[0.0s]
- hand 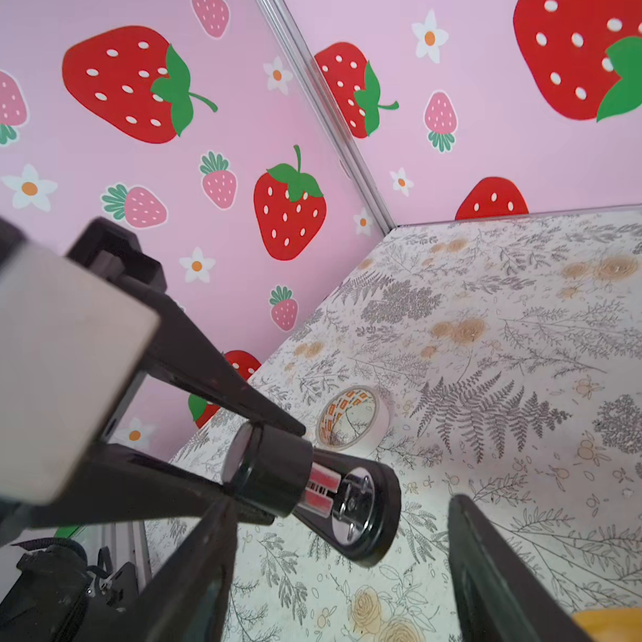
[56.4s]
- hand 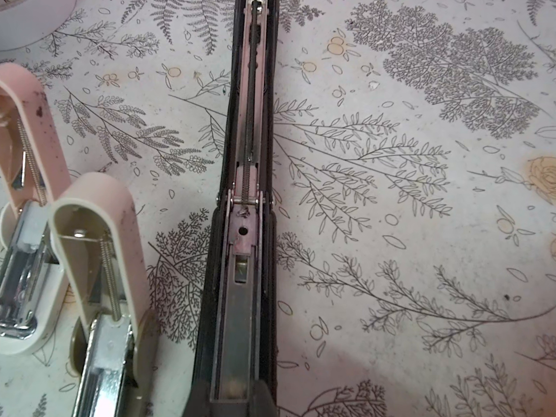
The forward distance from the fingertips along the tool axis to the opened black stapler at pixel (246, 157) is 0.088 metres.
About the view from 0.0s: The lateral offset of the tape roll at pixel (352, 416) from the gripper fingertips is 0.017 metres to the right.
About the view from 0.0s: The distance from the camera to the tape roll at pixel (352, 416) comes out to 0.469 metres.
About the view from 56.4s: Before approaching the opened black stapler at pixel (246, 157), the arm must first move 0.010 metres to the right and 0.040 metres up.
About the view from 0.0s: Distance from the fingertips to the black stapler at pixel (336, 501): 0.052 metres.
